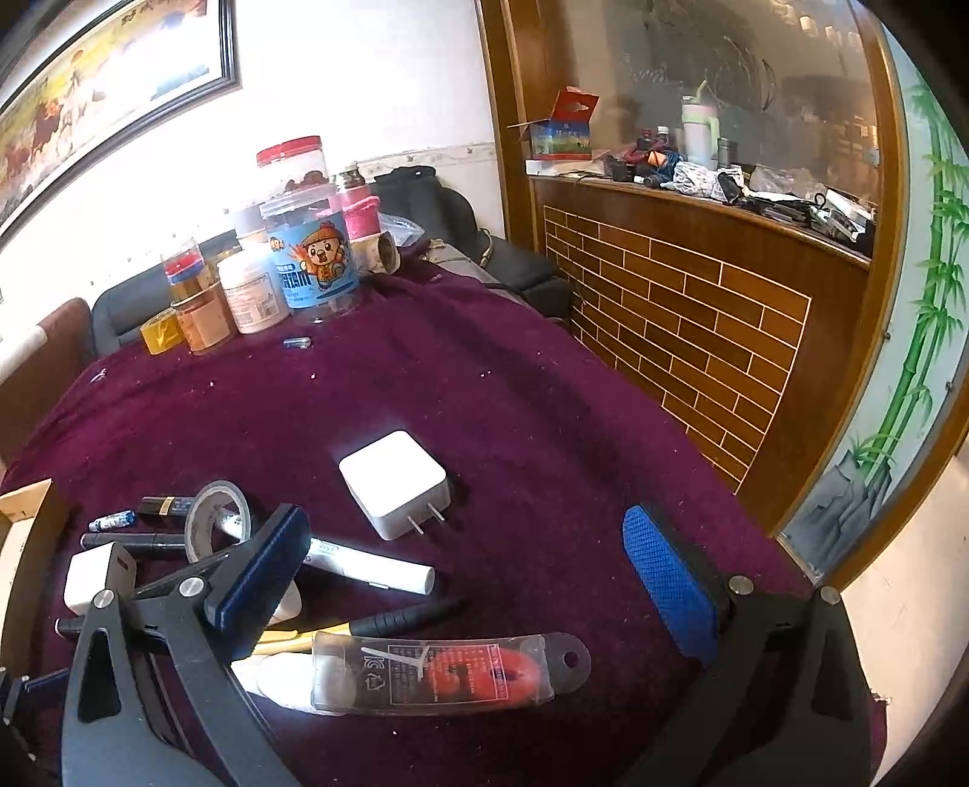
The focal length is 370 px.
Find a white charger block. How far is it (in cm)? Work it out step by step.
Location: (392, 476)
Edge pixels: (359, 506), (433, 459)
Apparent span = sqrt((433 - 359)^2 + (506 - 459)^2) = 88 px
Actual span: about 4.6 cm
Distance = focal length * actual span / apparent span = 370 * 4.6 / 88 = 19.3 cm
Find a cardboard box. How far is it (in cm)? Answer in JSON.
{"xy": [560, 137], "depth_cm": 91.1}
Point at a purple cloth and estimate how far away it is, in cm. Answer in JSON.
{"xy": [546, 444], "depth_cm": 22.4}
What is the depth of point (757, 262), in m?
0.495
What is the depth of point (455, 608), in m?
0.148
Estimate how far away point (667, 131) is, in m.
0.709
